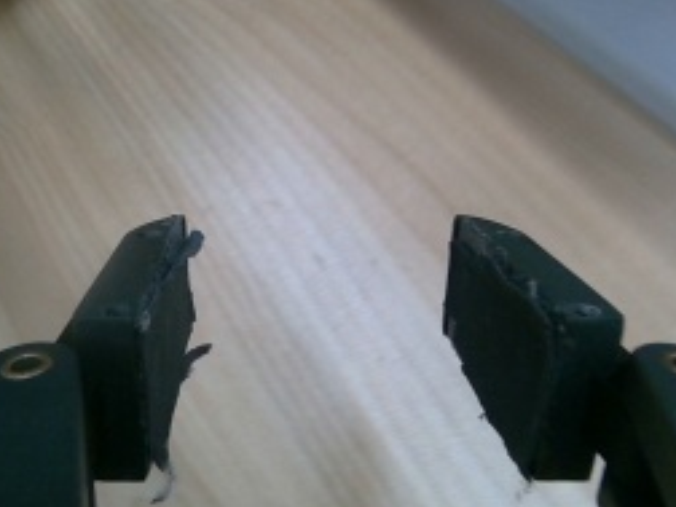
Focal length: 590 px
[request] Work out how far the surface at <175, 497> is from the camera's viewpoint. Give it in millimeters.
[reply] 155 millimeters.
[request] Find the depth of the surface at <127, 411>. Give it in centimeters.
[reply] 7.3 centimeters.
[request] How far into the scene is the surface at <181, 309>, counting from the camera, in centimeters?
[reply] 9.3 centimeters.
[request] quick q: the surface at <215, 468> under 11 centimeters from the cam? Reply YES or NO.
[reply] NO.
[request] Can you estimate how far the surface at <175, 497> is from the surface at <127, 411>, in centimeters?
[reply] 9.5 centimeters.
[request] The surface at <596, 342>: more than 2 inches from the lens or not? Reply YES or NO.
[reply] YES.
